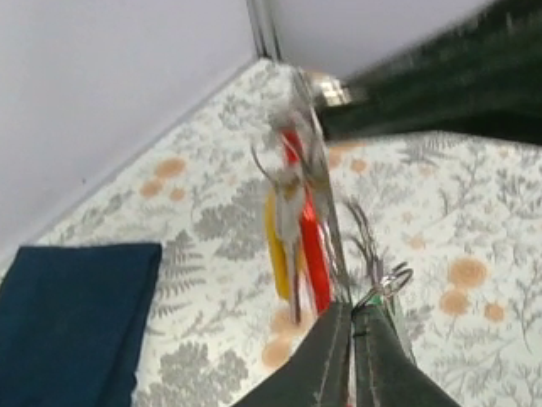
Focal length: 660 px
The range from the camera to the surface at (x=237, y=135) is 88.4 cm.
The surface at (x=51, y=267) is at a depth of 71.8 cm.
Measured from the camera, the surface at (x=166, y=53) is 91.0 cm away.
